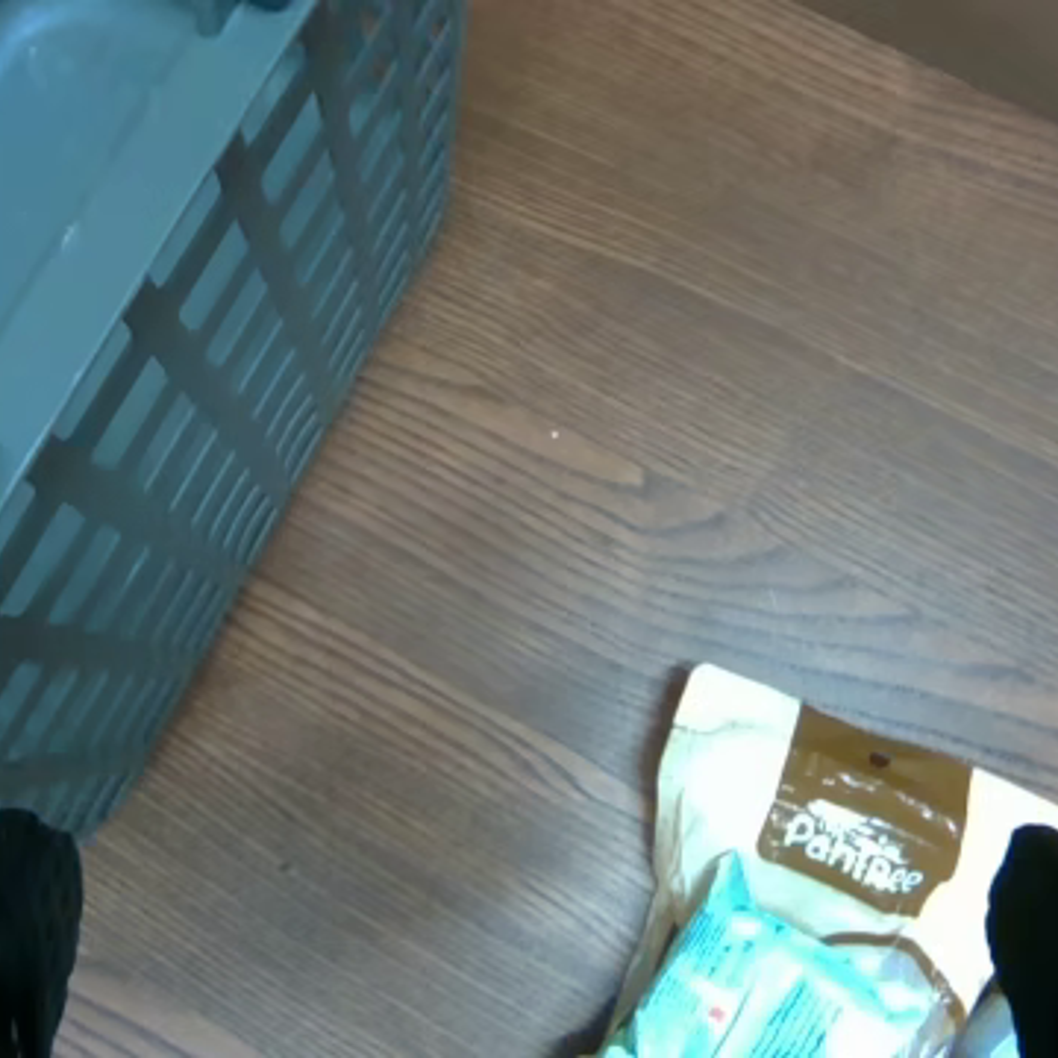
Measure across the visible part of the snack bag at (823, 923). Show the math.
True size ~ 12.6 cm
Edges: (657, 860), (984, 985)
Apparent size = sqrt((984 - 657)**2 + (985 - 860)**2) = 350 px
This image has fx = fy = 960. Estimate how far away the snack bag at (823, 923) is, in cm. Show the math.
Depth = focal length * true size / apparent size = 960 * 12.6 / 350 = 34.6 cm
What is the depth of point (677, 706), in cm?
39.1
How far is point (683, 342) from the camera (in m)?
0.437
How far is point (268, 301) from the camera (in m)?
0.248
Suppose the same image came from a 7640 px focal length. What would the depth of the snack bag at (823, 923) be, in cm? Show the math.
Depth = focal length * true size / apparent size = 7640 * 12.6 / 350 = 275.0 cm
